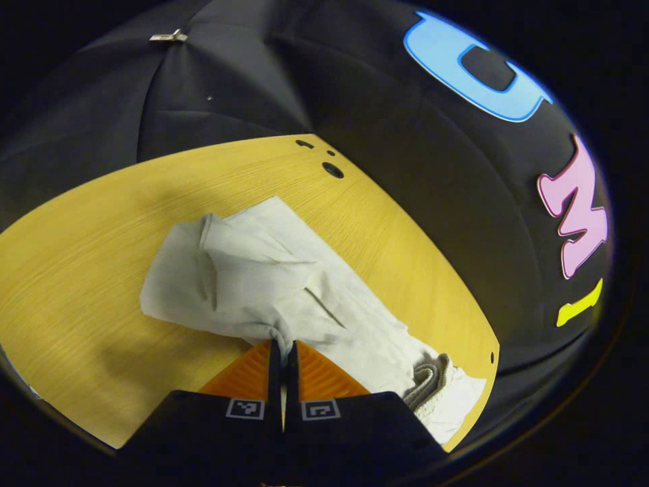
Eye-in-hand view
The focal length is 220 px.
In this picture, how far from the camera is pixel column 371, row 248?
0.343 m

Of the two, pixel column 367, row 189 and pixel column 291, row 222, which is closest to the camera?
pixel column 291, row 222

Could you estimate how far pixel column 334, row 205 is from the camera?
0.356 m

